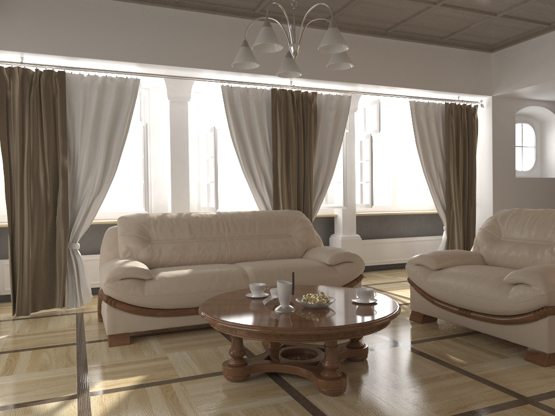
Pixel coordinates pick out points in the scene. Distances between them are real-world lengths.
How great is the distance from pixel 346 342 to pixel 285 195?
235 centimetres

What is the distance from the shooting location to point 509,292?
3.00 metres

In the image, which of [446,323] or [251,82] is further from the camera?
[251,82]

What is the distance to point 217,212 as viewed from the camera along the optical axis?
14.4 feet

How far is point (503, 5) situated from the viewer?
479cm

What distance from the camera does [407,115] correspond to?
6993 millimetres

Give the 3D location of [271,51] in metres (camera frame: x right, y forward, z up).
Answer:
(-0.03, 2.63, 0.86)

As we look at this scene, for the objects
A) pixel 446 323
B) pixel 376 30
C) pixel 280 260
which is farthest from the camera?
pixel 376 30

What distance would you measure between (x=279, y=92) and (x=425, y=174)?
2208 millimetres

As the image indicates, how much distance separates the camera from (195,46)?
15.5 feet

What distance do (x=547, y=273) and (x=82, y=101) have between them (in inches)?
159

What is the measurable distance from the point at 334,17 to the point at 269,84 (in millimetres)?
954

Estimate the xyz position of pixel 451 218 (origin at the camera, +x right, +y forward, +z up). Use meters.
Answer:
(2.22, 6.11, -0.13)

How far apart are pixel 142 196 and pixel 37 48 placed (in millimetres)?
1893

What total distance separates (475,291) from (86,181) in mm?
3500

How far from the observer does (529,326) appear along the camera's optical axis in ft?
9.52

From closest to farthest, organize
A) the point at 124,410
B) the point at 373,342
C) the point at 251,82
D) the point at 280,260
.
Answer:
the point at 124,410, the point at 373,342, the point at 280,260, the point at 251,82

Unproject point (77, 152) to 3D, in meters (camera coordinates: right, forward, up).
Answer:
(-1.87, 4.49, 0.52)

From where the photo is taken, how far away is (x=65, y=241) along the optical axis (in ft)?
14.4

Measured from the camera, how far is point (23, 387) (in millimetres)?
2610

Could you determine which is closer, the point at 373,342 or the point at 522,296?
the point at 522,296

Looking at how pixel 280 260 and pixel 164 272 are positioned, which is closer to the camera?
pixel 164 272

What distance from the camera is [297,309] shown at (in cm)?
266
